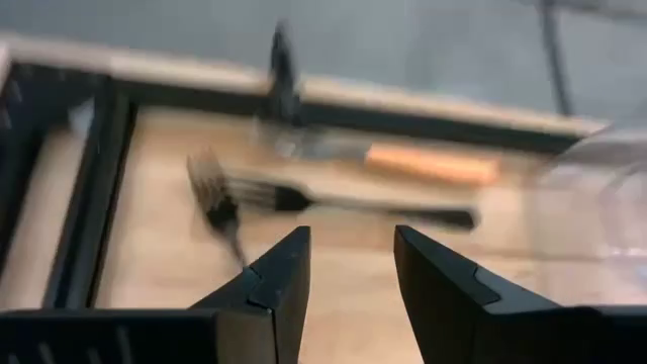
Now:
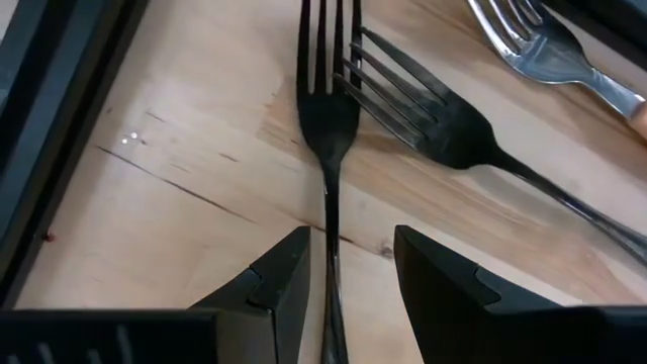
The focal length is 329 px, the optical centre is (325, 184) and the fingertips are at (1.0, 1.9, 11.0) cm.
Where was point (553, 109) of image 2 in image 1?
[333, 172]
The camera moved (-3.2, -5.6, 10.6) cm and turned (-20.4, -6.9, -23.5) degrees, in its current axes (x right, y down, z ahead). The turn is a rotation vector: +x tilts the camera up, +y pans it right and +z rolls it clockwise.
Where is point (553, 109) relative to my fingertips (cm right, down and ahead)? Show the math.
In image 1: (333, 172)
Lens distortion: small
Without the rotation = (333, 172) rotated by (20.4, 6.9, 23.5) degrees = (404, 64)
Shift in x = 404 − 553 = -149 px
Pixels from centre = 404 − 325 = 79 px
Depth = (focal length × move right − pixels from centre × move ahead) / shift = (329 × (-3.2) − 79 × 10.6) / (-149) = (-1052.8 − 837.4) / (-149) = -1890.2 / (-149) = 12.7 cm
Right of the camera = (x − centre x) × depth / focal length = (553 − 325) × 12.7 / 329 = 8.8 cm
Down from the camera = (y − centre y) × depth / focal length = (109 − 184) × 12.7 / 329 = -2.9 cm
Offset = (right, down, depth) − fingertips = (8.8, -2.9, 12.7) − (1.0, 1.9, 11.0) = (7.8, -4.8, 1.7) cm
Would the fingertips close on that exact spot? no
